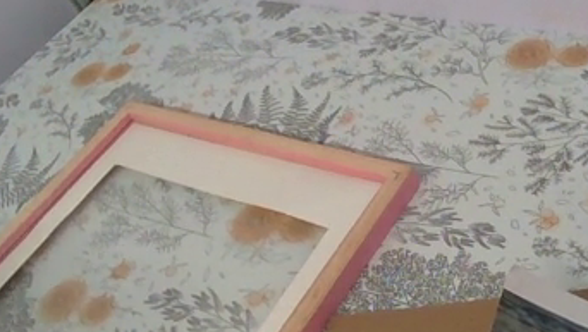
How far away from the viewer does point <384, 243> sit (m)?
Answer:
0.530 m.
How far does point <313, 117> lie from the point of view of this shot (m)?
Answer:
0.665 m.
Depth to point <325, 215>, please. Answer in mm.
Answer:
575 mm.
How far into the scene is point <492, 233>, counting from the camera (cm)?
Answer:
49.8 cm.
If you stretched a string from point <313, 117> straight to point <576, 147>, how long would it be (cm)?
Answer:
23.8 cm.
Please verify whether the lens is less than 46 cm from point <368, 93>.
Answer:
Nope.
